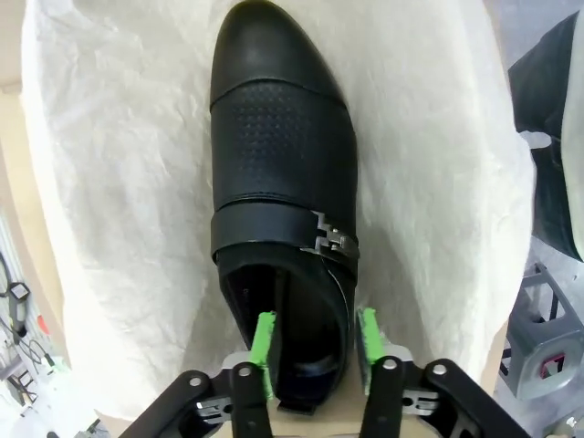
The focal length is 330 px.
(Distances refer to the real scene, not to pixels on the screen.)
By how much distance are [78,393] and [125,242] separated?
23.94 inches

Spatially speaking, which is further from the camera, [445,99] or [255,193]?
[255,193]

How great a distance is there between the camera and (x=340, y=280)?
0.17 metres

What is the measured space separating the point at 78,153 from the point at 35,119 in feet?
0.14

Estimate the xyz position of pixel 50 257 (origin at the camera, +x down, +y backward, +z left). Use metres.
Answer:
(0.036, -0.311, 0.279)

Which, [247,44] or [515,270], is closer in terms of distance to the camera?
[247,44]

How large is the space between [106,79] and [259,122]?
0.10 meters

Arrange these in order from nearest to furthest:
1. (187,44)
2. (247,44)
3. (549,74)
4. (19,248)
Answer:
(247,44)
(187,44)
(549,74)
(19,248)

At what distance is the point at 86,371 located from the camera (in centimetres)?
25.6

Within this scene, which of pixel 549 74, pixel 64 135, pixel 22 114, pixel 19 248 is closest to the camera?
pixel 64 135

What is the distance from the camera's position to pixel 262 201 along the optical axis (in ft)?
0.56

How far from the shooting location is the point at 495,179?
0.610 feet

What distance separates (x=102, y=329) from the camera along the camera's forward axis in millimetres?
178

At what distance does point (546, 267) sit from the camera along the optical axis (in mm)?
1017

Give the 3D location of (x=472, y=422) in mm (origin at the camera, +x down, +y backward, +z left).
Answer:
(54, -71, -50)

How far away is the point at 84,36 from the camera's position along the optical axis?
14.6cm

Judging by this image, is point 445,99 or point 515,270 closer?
point 445,99

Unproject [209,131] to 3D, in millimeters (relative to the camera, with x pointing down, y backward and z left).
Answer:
(-69, -229, 60)

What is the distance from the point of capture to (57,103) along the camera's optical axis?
0.14m

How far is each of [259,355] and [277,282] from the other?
68 millimetres

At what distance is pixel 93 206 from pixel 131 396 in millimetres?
142

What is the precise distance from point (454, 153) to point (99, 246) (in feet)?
0.60

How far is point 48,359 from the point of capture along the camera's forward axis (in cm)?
54.3
